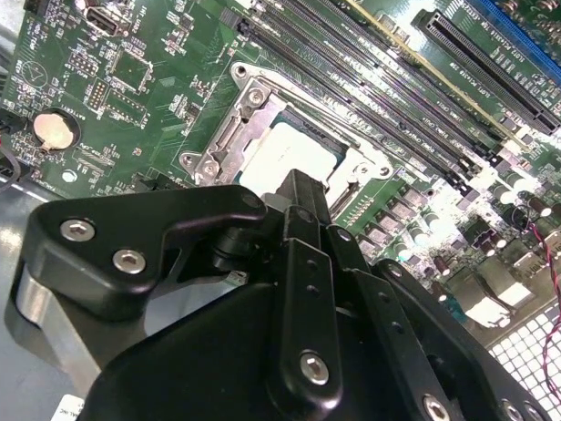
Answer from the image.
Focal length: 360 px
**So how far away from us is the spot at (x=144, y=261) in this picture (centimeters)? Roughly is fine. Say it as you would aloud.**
Seven centimetres.

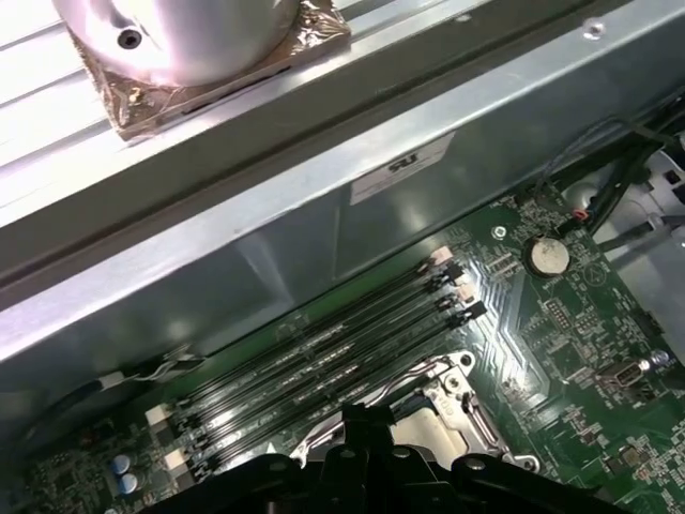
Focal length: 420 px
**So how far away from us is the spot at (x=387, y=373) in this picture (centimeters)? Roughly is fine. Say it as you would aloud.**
Twenty-one centimetres.

